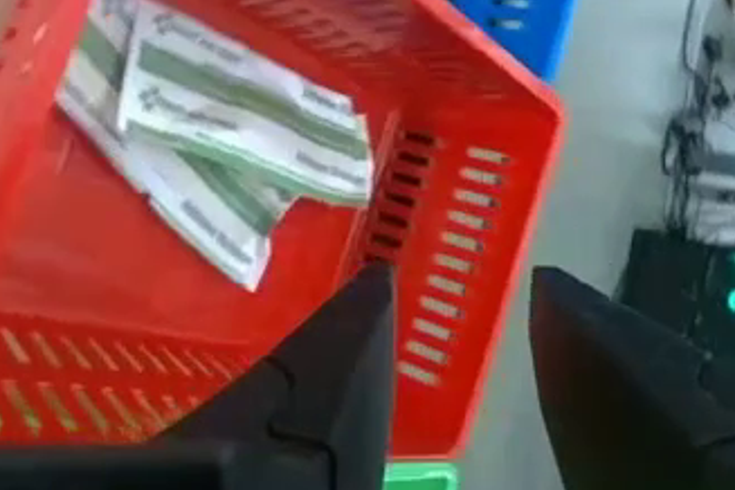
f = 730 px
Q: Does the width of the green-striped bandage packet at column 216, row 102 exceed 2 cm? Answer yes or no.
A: yes
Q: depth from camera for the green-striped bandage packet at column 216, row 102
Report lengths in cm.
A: 18.8
